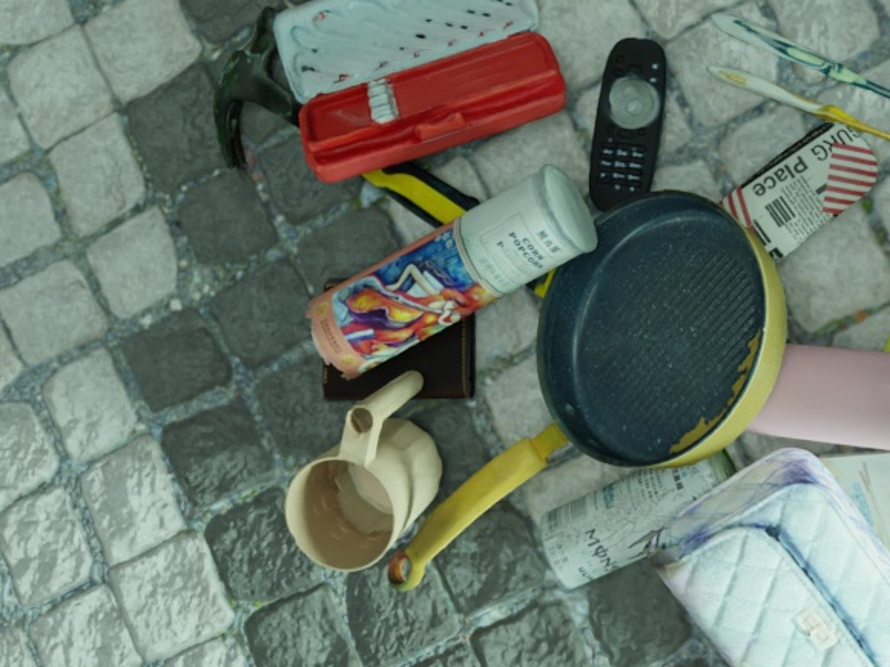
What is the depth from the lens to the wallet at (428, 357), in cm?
109.4
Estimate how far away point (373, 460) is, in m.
0.991
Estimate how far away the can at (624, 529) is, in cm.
102.7
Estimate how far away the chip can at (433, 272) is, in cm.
103.4
